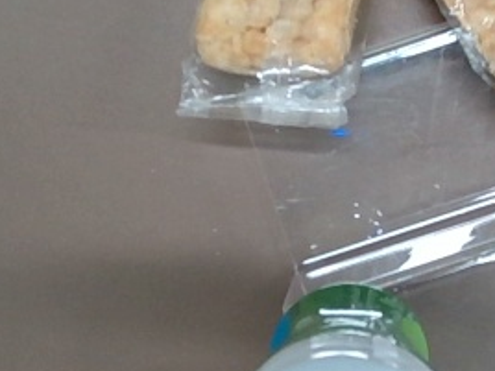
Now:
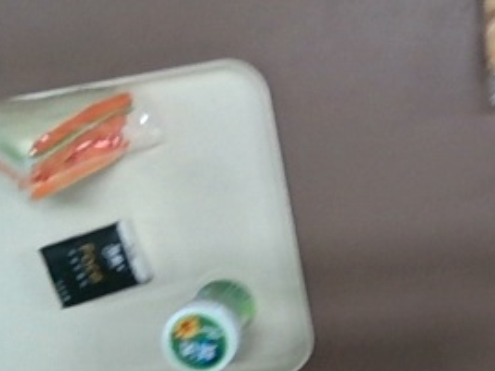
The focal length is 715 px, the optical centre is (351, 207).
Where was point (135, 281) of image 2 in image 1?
out of view
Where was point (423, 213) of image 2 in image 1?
[59, 287]
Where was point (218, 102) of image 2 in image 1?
out of view
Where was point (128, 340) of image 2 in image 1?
out of view
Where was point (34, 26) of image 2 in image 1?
out of view
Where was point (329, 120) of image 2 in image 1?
out of view
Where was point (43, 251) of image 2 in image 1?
out of view
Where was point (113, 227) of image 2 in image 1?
out of view
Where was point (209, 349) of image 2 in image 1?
out of view
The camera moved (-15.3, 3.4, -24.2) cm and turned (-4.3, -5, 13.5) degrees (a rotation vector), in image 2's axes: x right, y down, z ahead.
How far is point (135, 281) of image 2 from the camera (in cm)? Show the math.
Match in image 1: out of view, so can't triangulate
Estimated depth: about 57.5 cm
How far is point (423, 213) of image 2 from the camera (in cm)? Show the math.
Match in image 1: (59, 287)
Lens distortion: small
Without the rotation = (59, 287) rotated by (4.3, 5, -13.5) degrees = (150, 288)
Shift in x = 150 - 423 = -273 px
Pixels from centre = 150 - 351 = -201 px
Depth = (focal length * move right - pixels from centre * move ahead) / shift = (715 * (-15.3) - (-201) * (-24.2)) / (-273) = (-10939.5 - 4864.2) / (-273) = -15803.7 / (-273) = 57.9 cm
